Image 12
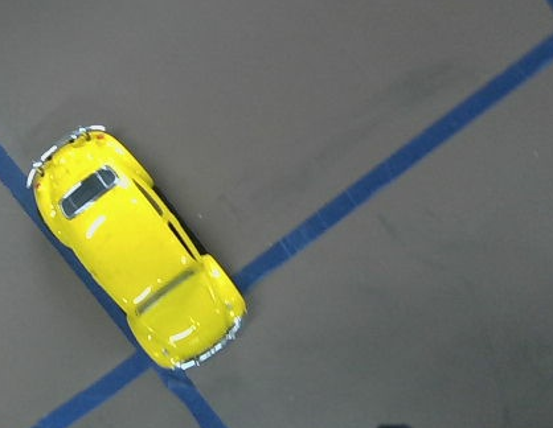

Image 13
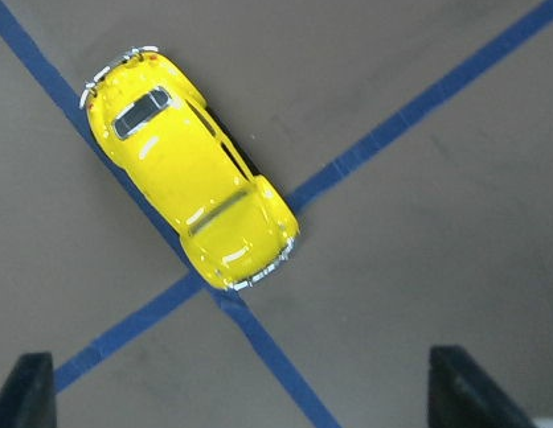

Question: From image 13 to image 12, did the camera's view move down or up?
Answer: Up.

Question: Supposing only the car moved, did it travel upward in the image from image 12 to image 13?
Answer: Yes.

